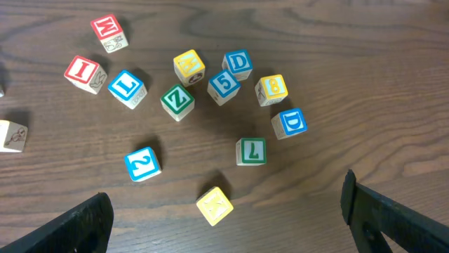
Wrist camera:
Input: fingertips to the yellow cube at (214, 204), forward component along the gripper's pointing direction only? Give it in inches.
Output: approximately 4.7 inches
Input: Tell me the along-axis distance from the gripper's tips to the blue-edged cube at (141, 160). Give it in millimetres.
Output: approximately 137 millimetres
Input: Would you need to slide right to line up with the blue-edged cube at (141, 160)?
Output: no
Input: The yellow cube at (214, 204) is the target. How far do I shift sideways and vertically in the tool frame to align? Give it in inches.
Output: left 0.4 inches, down 4.4 inches
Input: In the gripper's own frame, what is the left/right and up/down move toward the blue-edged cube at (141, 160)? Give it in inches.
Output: left 3.5 inches, down 2.6 inches
